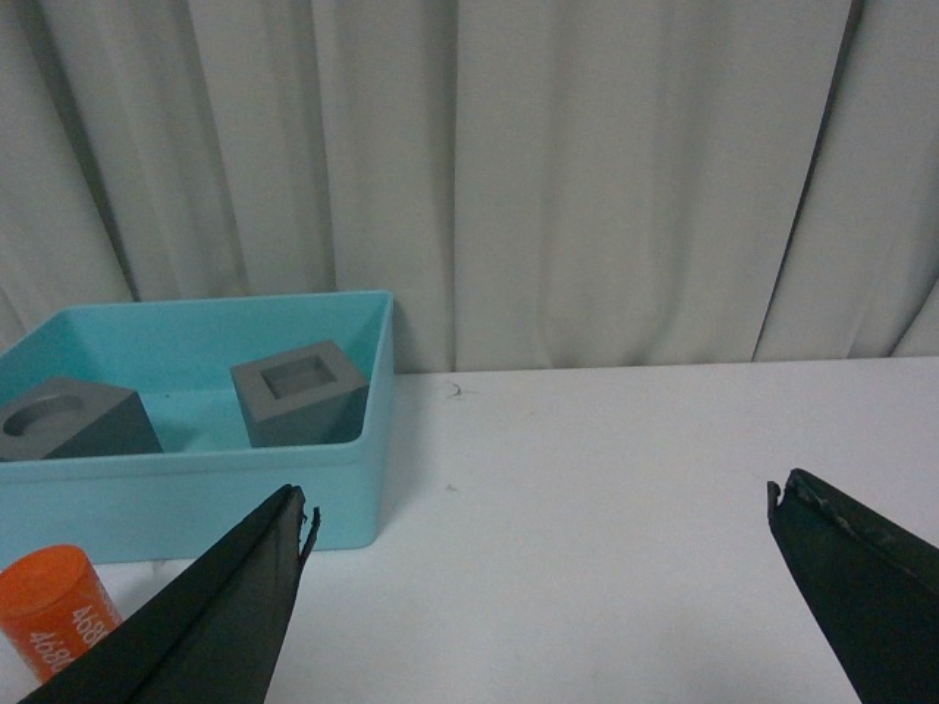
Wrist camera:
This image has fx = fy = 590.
[request] From the wrist cam's point of view, where is the orange cylinder located at 57,613 relative to the gripper's aim, horizontally and vertically? Measure in cm. Answer in JSON. Count right and down as positive.
[reply] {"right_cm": -22.3, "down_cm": 19.6}
[request] find the forward offset of the orange cylinder located at 57,613 from the fingertips along the gripper's axis
Measure in cm. Answer in JSON.
[reply] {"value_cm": 11.8}
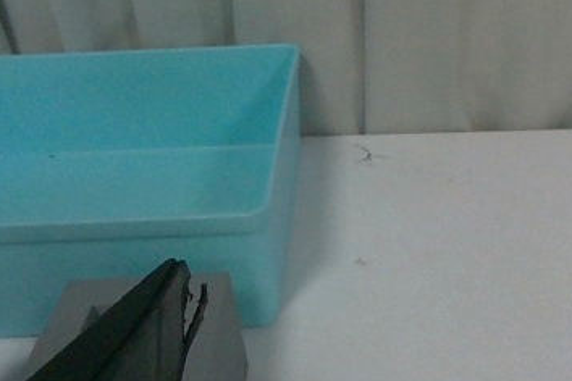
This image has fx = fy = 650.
[request] From the wrist cam's point of view, where is the square-recess cube located at 202,373 relative to the gripper's aim, horizontally and vertically? Measure in cm. Answer in JSON. Positive means right and down.
[reply] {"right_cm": -8.8, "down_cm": 18.4}
[request] find the forward offset of the square-recess cube located at 202,373 from the fingertips along the gripper's axis
Measure in cm. Answer in JSON.
[reply] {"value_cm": 12.5}
